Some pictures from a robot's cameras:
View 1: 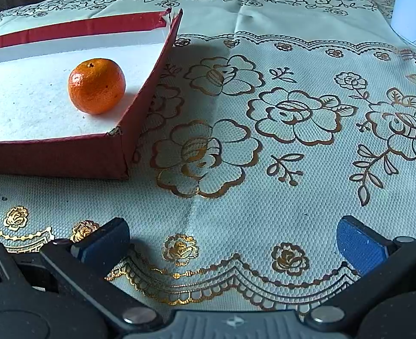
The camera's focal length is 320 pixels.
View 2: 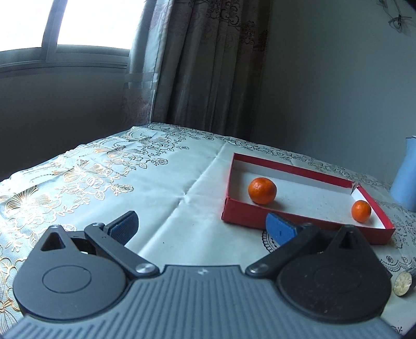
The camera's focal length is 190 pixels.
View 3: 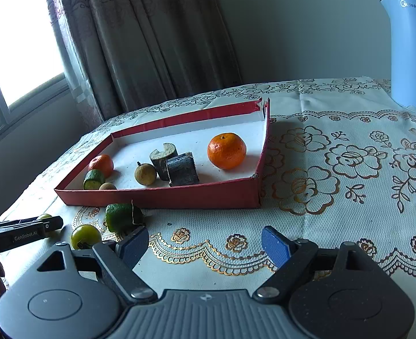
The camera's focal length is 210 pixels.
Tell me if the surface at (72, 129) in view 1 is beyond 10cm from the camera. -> yes
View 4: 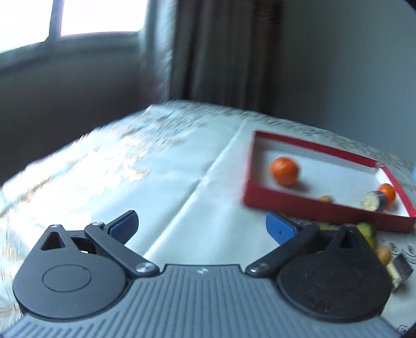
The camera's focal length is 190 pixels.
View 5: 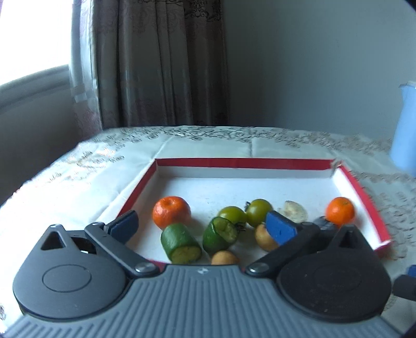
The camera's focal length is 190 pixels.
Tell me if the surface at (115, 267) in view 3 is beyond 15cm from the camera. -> no
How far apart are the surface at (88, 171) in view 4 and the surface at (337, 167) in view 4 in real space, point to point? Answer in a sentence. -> It's about 45.1cm.
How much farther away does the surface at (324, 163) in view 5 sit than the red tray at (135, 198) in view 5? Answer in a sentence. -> The surface at (324, 163) in view 5 is 4.3cm farther back.
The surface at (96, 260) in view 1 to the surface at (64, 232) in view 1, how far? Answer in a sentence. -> I get 7.3cm.
